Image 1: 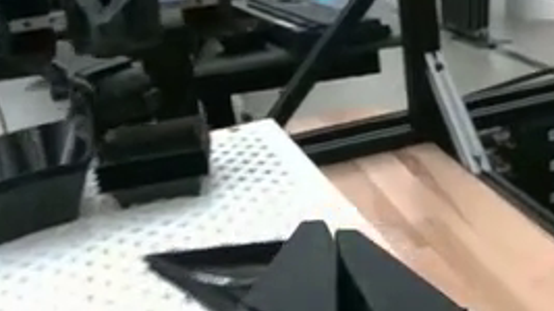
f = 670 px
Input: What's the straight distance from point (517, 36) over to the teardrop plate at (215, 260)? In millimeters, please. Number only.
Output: 3885
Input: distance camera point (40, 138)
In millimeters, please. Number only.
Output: 412
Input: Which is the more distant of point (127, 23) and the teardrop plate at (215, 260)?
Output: point (127, 23)
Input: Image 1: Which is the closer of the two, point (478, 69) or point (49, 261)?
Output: point (49, 261)
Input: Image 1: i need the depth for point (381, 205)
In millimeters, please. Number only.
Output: 672
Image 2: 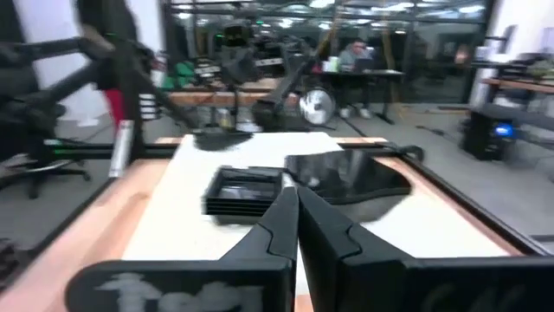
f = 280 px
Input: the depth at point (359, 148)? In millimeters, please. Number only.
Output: 818
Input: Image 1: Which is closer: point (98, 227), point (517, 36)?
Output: point (98, 227)
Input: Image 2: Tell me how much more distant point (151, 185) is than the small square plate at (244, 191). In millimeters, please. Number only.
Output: 365
